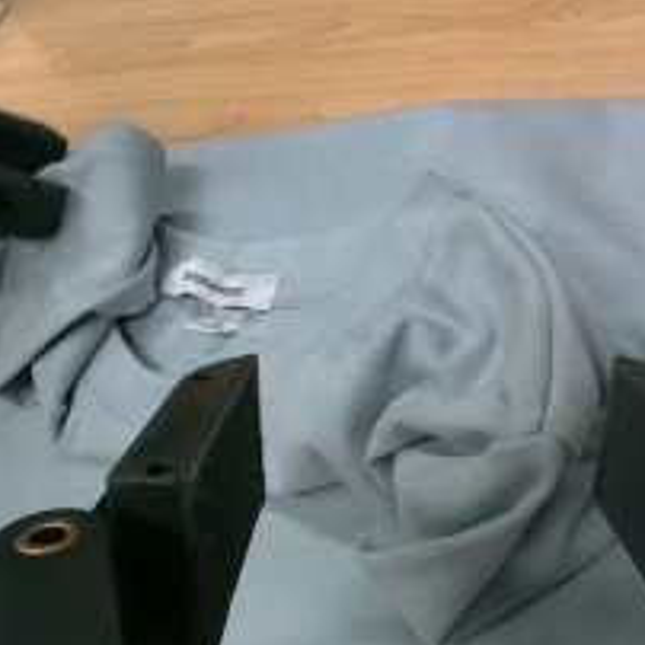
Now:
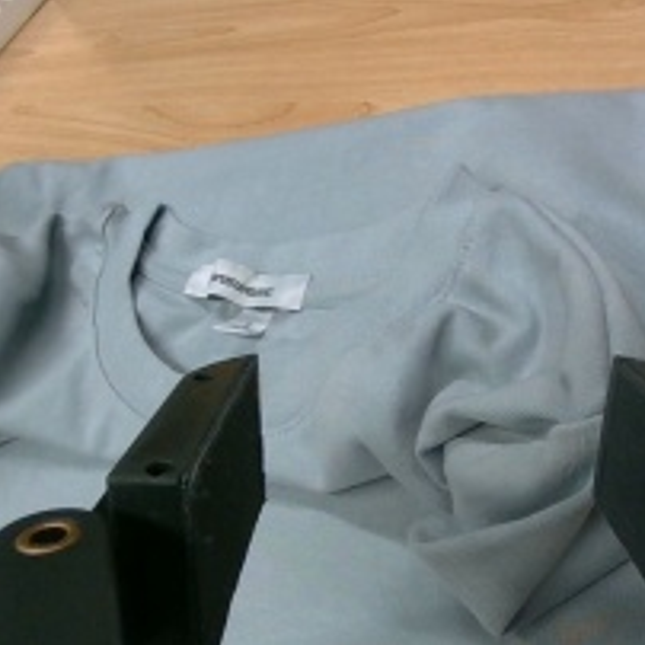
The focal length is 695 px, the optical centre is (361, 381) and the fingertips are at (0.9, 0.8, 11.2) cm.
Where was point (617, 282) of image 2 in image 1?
[569, 298]
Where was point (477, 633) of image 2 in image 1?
out of view
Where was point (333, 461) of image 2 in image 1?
[290, 464]
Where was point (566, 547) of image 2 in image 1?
[500, 565]
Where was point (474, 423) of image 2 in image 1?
[421, 434]
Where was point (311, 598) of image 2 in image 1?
[263, 602]
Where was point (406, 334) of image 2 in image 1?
[365, 339]
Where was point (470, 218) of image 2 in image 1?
[434, 225]
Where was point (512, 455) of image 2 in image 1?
[454, 468]
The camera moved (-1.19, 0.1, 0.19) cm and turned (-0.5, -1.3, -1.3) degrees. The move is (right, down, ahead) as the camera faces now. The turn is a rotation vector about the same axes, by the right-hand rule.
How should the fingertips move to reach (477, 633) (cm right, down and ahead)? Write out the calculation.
Match in image 1: out of view, so can't triangulate
Depth ≈ 16.5 cm
Right of the camera = (x - centre x) * depth / focal length = (477 - 361) * 16.5 / 695 = 2.8 cm
Down from the camera = (y - centre y) * depth / focal length = (633 - 381) * 16.5 / 695 = 6.0 cm
From the fingertips = (right, down, depth) - fingertips = (2.8, 6.0, 16.5) - (0.9, 0.8, 11.2) = (1.9, 5.2, 5.3) cm
Between the fingers? no
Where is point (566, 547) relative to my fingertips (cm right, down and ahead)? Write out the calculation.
Match in image 1: (500, 565)
Lens distortion: small
With the camera's turn undone = (500, 565) rotated by (0.5, 1.3, 1.3) degrees = (512, 563)
Shift in x = 512 - 566 = -54 px
Pixels from centre = 512 - 361 = 151 px
Depth = (focal length * move right - pixels from centre * move ahead) / shift = (695 * (-1.19) - 151 * 0.19) / (-54) = (-827.05 - 28.69) / (-54) = -855.74 / (-54) = 15.8 cm
Right of the camera = (x - centre x) * depth / focal length = (566 - 361) * 15.8 / 695 = 4.7 cm
Down from the camera = (y - centre y) * depth / focal length = (547 - 381) * 15.8 / 695 = 3.8 cm
From the fingertips = (right, down, depth) - fingertips = (4.7, 3.8, 15.8) - (0.9, 0.8, 11.2) = (3.8, 3.0, 4.6) cm
Between the fingers? no
